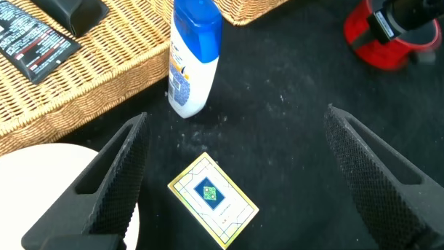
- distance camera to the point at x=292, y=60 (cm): 41.1
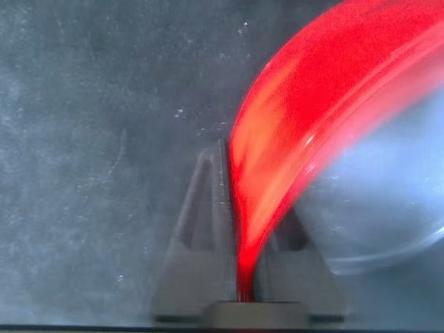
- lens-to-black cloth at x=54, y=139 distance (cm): 12.3
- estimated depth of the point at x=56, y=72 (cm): 11.0
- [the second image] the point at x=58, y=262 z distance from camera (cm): 15.5
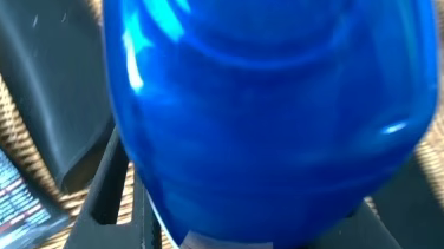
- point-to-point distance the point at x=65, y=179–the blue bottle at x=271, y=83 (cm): 16.8
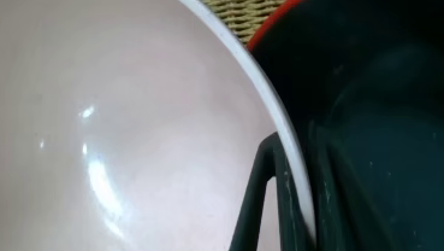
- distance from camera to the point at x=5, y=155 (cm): 15.5
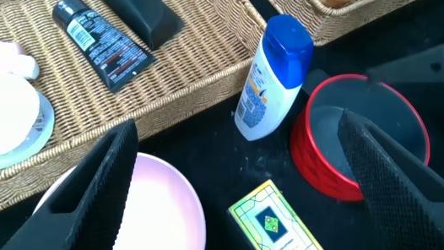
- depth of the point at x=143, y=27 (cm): 36.6
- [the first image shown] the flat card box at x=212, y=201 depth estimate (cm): 27.5
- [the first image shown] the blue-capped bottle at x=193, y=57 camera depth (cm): 20.8
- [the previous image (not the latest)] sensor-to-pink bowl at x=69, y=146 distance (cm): 16.0
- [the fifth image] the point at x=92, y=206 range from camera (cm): 7.6
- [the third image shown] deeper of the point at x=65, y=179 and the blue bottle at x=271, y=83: point at x=65, y=179
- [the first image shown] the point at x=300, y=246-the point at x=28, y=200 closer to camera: point at x=28, y=200
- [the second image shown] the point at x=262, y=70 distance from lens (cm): 11.5
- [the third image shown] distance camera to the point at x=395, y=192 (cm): 26.5
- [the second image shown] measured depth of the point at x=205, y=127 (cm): 12.4
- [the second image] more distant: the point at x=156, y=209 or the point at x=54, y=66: point at x=156, y=209
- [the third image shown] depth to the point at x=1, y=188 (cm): 19.2
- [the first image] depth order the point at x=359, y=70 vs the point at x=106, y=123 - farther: point at x=359, y=70
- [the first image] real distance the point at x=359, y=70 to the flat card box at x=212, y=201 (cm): 36.6
